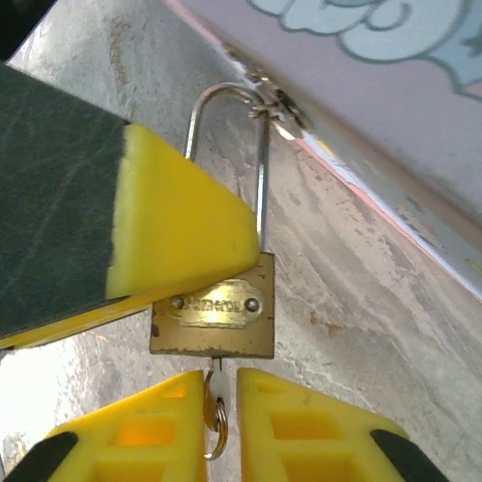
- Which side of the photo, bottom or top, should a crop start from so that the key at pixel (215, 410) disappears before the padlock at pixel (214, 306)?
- bottom
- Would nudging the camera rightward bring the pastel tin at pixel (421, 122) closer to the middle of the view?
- yes
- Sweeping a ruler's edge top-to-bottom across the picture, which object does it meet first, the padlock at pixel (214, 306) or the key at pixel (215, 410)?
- the padlock
